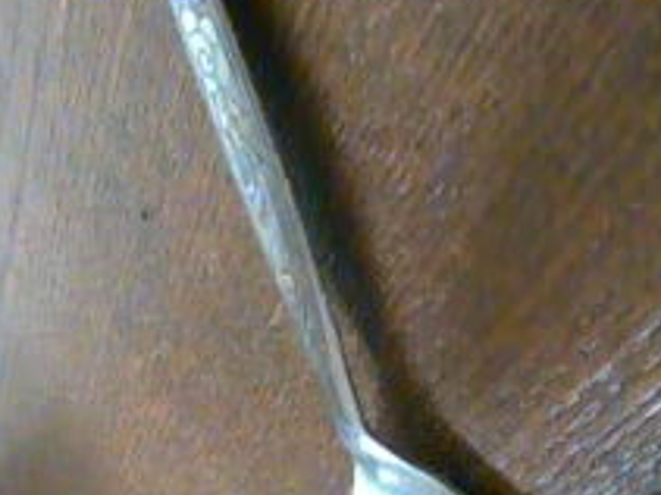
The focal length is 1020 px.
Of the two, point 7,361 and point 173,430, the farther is point 7,361.
